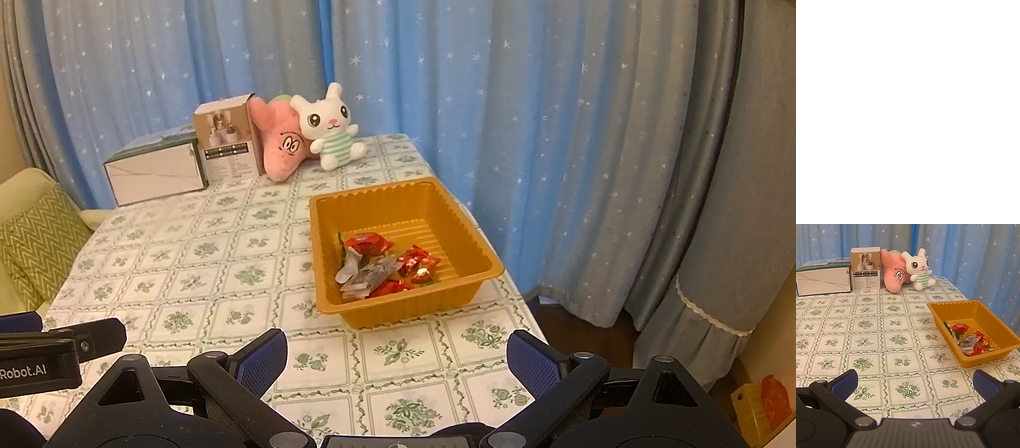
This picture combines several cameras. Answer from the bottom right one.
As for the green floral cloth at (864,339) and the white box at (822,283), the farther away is the white box.
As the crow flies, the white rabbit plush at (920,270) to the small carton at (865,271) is 25 cm.
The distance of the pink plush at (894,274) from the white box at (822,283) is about 34 cm.
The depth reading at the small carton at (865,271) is 74 cm.
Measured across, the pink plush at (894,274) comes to 11 cm.
